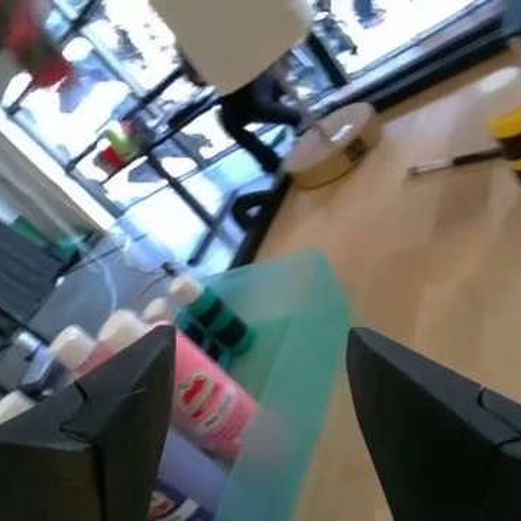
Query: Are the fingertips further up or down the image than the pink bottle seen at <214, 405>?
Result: up
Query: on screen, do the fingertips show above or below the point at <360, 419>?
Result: above
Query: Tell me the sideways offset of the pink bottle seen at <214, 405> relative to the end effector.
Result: left 1.2 centimetres
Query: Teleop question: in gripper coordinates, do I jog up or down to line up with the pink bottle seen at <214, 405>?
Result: down
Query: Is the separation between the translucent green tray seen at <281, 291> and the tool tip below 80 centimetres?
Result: yes
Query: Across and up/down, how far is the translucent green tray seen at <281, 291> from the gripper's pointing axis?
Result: right 5.0 centimetres / down 12.1 centimetres
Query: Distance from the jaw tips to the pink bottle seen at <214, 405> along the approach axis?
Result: 16.6 centimetres
